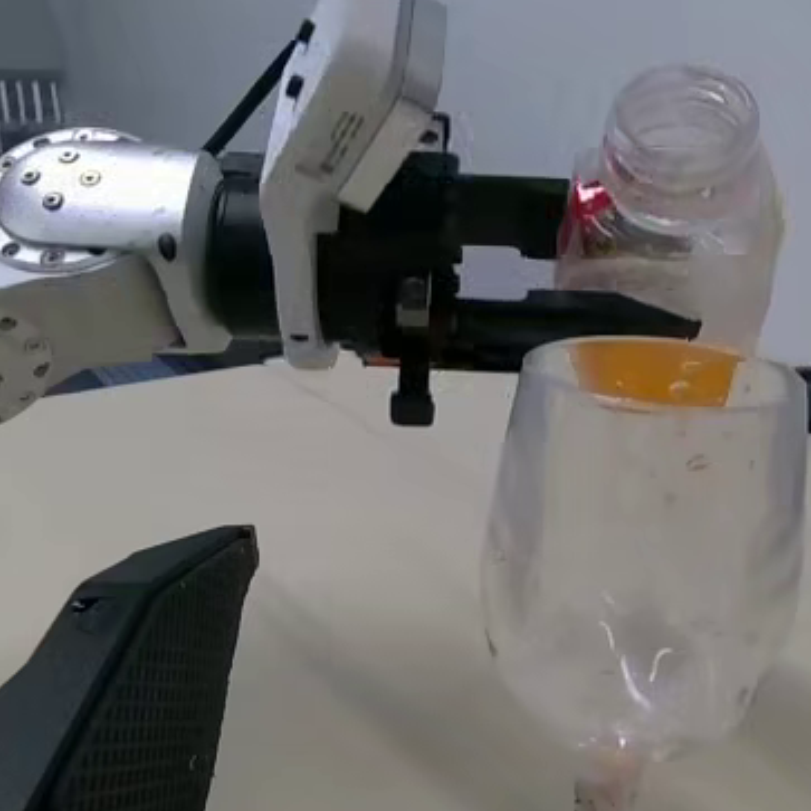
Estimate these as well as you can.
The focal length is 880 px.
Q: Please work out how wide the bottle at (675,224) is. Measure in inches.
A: 2.4
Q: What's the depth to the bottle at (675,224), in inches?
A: 9.4
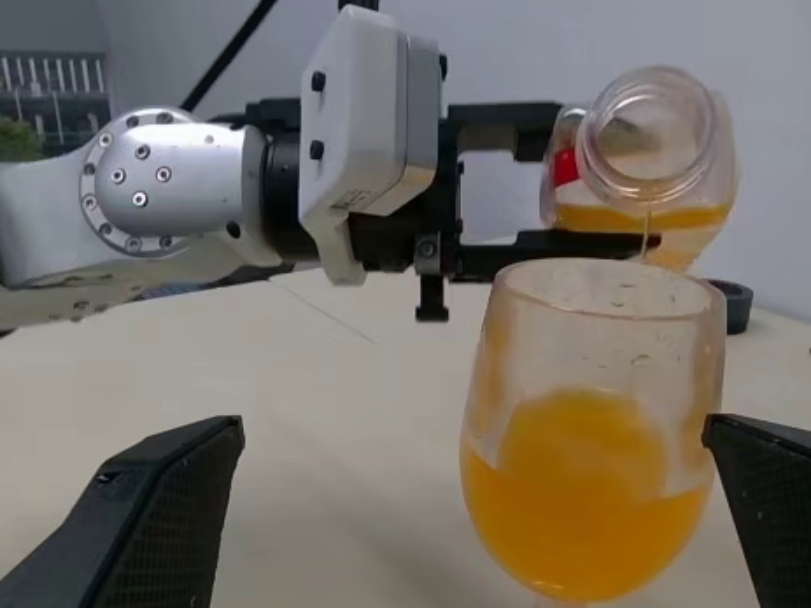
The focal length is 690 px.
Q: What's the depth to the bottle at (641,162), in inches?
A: 8.0
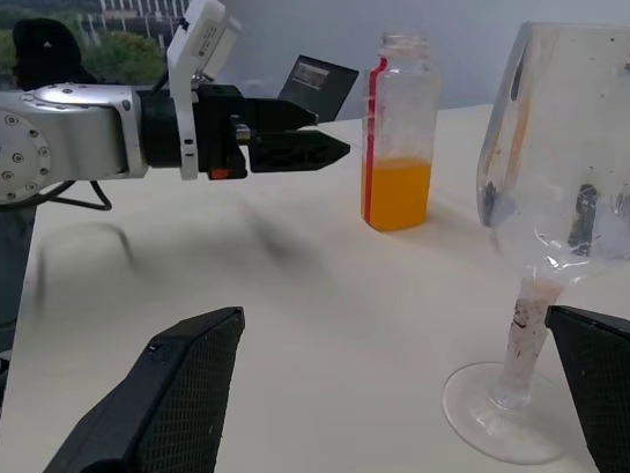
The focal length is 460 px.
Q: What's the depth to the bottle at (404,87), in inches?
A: 14.0
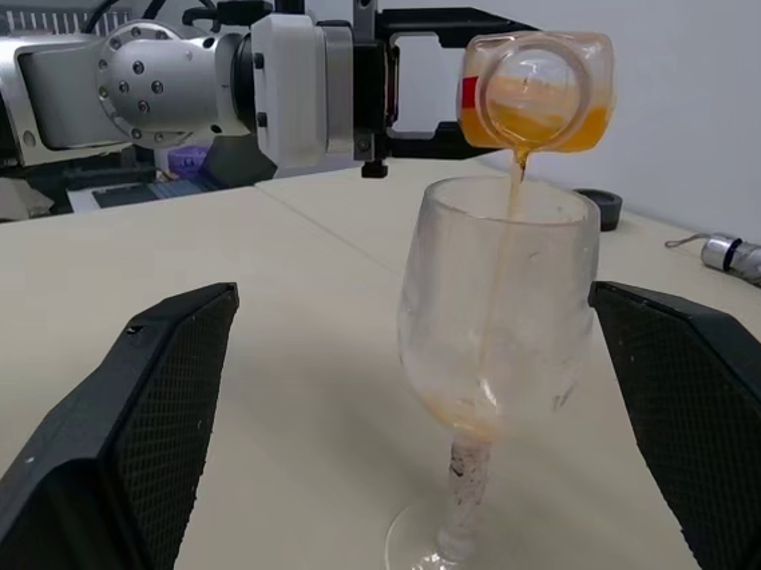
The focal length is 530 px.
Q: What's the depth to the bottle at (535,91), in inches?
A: 7.7
